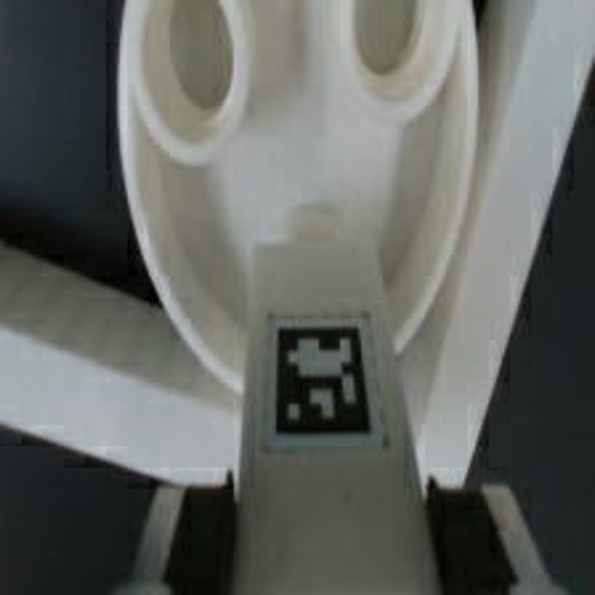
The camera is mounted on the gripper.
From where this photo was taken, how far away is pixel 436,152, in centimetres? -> 14.6 centimetres
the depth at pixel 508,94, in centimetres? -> 12.4 centimetres
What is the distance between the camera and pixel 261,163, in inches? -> 5.8 inches
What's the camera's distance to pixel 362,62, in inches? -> 5.5 inches
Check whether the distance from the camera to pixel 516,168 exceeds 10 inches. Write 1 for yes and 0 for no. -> 0
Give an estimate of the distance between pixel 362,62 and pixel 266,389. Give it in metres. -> 0.078 metres
